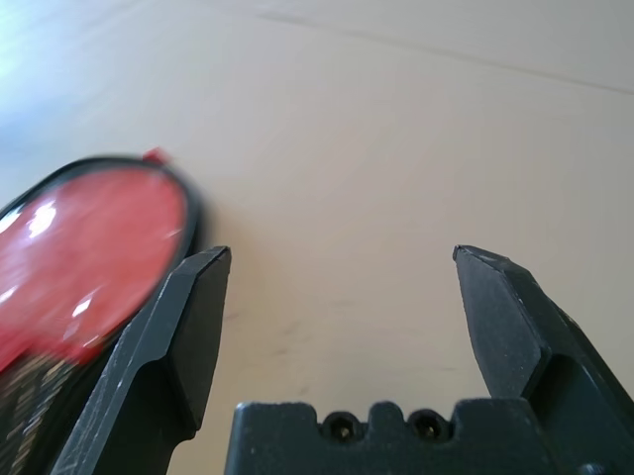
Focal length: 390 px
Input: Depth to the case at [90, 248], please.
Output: 28.3 centimetres
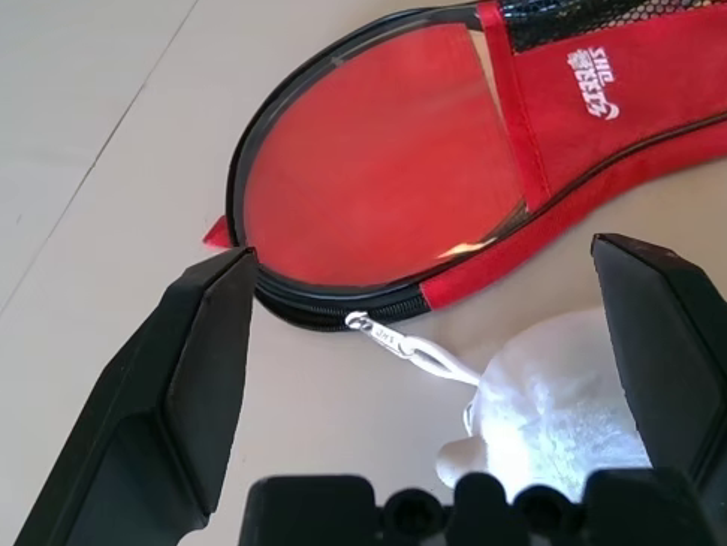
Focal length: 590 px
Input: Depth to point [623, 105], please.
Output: 24.4 centimetres
